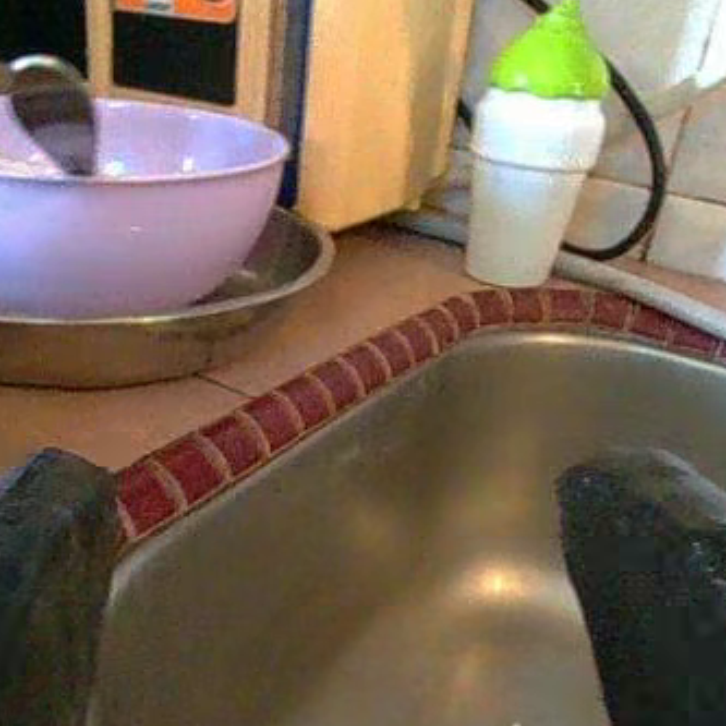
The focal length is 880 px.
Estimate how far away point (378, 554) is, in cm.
35.1
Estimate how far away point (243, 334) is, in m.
0.281
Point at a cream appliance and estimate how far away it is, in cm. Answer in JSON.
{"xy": [317, 22], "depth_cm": 32.8}
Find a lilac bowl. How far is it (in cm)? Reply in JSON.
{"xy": [142, 236], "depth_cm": 25.5}
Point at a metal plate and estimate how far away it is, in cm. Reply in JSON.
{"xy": [11, 349], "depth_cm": 24.9}
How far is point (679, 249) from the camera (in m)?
0.428
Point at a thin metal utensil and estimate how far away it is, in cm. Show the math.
Location: (49, 99)
Edges: (14, 115), (92, 115)
Span in pixels = 92 - 14 = 78 px
Physical span ~ 1.8 cm
Depth = focal length * physical span / span in pixels = 880 * 1.8 / 78 = 20.3 cm
